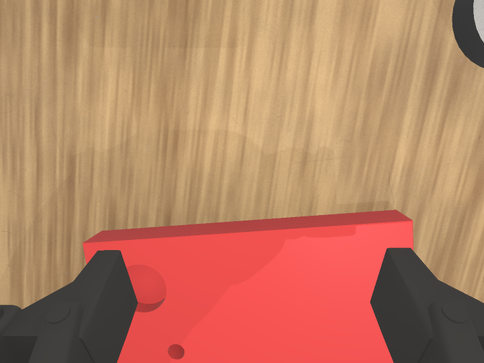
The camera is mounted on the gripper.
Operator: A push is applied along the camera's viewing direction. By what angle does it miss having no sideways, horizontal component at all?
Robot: 11 deg
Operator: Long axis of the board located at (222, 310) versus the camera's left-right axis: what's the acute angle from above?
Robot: 6 deg
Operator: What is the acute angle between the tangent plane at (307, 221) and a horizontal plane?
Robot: 90 deg
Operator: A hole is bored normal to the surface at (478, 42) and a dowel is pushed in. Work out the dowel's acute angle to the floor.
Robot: 1 deg
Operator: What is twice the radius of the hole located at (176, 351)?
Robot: 0.009 metres
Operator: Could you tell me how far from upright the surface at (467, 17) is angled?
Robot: 0 deg
